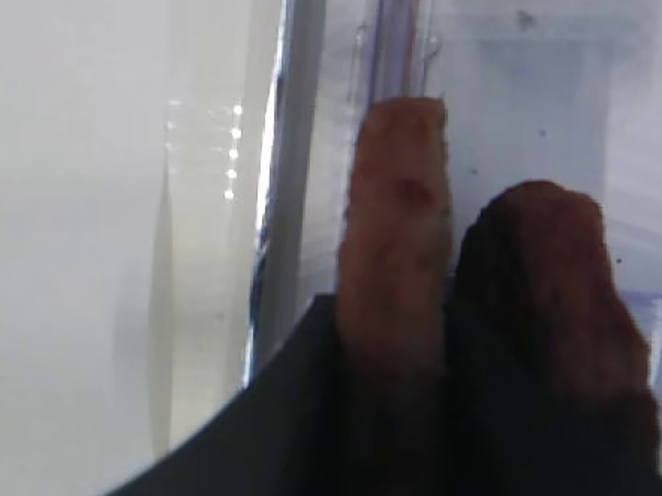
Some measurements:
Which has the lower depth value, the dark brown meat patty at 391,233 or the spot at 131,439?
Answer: The dark brown meat patty at 391,233.
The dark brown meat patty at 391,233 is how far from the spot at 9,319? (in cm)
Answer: Approx. 12.2 cm.
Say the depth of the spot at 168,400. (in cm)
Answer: Approx. 19.3 cm.
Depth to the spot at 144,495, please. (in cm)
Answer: Approx. 6.9 cm.
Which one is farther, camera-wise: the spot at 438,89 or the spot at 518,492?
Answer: The spot at 438,89.
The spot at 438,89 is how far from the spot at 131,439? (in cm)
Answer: Approx. 11.8 cm.
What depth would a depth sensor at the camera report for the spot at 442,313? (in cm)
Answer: Approx. 10.5 cm.
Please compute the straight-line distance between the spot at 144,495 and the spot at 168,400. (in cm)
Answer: Approx. 12.8 cm.
